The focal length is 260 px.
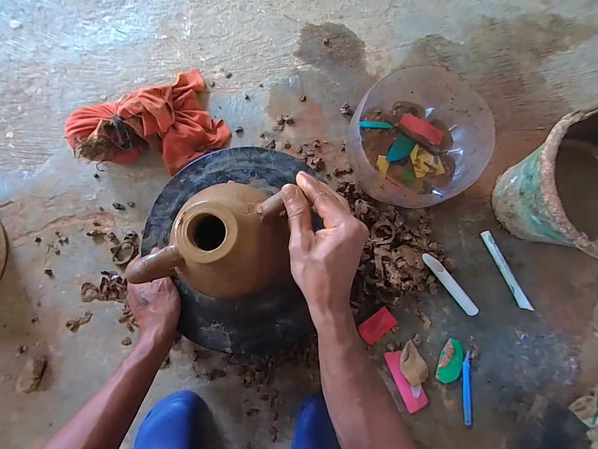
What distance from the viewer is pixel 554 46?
0.63m

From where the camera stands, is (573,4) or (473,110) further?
(573,4)

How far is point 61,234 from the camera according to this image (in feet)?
1.66

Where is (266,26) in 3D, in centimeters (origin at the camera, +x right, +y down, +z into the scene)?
(-7.5, -45.5, 58.8)

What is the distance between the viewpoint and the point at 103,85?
21.65 inches

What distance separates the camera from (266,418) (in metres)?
0.47

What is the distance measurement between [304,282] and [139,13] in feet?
2.37

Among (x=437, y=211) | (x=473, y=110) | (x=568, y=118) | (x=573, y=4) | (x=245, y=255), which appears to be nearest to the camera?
(x=245, y=255)

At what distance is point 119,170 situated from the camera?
523 millimetres

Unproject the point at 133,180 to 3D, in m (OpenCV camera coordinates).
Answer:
(-0.343, -0.091, 0.528)

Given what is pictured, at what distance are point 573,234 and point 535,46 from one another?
21.52 inches

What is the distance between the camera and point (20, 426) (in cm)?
44.8

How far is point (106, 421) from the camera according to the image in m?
0.29

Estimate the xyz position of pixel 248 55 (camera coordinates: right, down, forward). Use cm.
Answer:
(-11.3, -38.1, 57.6)

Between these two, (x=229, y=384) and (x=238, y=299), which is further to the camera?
(x=229, y=384)

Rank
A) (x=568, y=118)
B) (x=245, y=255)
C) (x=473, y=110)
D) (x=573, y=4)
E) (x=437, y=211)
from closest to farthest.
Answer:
(x=245, y=255) → (x=568, y=118) → (x=473, y=110) → (x=437, y=211) → (x=573, y=4)

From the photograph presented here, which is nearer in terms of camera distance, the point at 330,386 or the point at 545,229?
the point at 330,386

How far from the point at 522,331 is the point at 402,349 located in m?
0.25

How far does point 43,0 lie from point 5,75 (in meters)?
0.19

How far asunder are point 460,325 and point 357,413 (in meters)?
0.35

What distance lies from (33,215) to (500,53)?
1092mm

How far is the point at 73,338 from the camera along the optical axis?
479 millimetres

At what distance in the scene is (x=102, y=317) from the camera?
491mm
